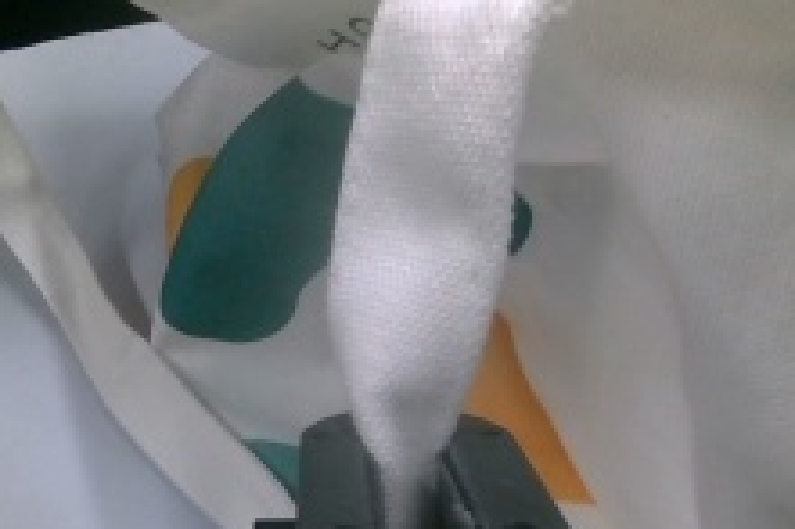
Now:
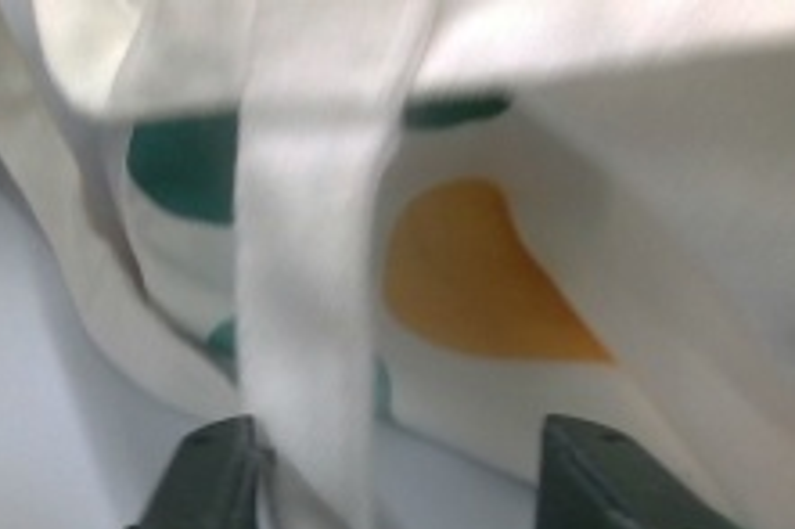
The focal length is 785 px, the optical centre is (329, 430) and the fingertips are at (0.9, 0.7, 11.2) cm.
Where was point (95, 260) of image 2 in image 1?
[119, 339]
